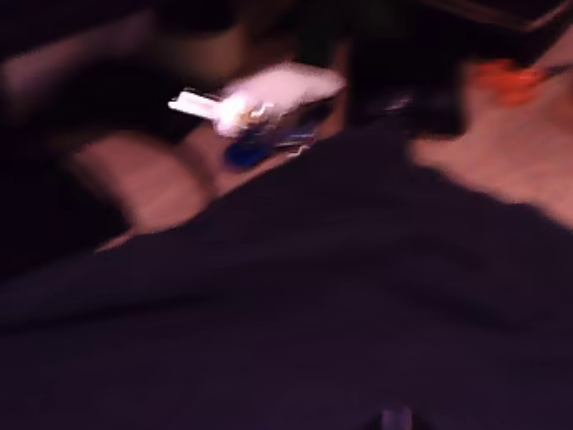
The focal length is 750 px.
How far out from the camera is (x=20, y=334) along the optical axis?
37.0 centimetres

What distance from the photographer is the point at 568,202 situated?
0.479 metres

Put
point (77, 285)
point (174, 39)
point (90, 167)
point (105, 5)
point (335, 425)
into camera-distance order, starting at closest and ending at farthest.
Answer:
point (335, 425) < point (77, 285) < point (105, 5) < point (90, 167) < point (174, 39)

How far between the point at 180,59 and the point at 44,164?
0.424 ft

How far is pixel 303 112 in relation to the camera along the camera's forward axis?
54.1 centimetres

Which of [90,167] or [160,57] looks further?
[160,57]

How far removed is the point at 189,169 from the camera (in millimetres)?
506

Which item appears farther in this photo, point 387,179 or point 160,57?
point 160,57

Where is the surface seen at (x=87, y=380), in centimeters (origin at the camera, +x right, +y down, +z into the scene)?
(-9.2, 7.8, 35.9)

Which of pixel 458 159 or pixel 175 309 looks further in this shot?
pixel 458 159

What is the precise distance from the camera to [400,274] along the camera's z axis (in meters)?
0.399

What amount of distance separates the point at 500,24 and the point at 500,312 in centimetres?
27.7

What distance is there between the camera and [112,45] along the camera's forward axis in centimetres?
59.8

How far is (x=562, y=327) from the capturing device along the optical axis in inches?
14.87

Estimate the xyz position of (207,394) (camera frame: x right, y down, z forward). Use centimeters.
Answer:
(-3.7, 8.5, 35.5)

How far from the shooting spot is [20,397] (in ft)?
1.153

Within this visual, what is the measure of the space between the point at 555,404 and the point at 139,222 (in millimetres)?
262

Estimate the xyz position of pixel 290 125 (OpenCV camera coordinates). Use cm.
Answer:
(0.3, -6.2, 52.8)

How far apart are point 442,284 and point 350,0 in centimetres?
27.6

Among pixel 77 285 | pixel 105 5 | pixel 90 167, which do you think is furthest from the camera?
pixel 90 167

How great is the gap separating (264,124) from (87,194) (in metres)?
0.127

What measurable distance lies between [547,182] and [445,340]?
0.562ft

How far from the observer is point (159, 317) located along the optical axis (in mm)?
382
